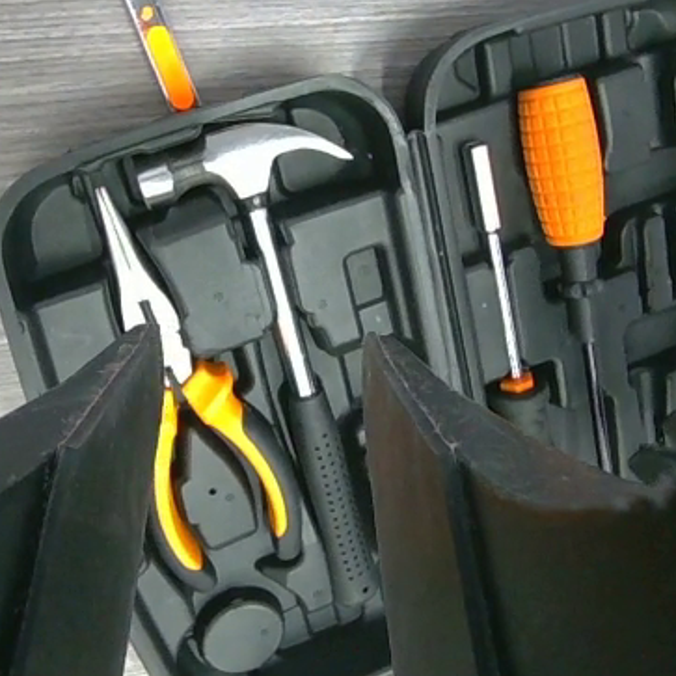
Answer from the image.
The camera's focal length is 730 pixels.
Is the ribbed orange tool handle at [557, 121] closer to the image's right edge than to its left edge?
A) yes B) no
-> A
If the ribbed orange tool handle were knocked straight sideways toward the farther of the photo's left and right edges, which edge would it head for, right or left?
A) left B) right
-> A
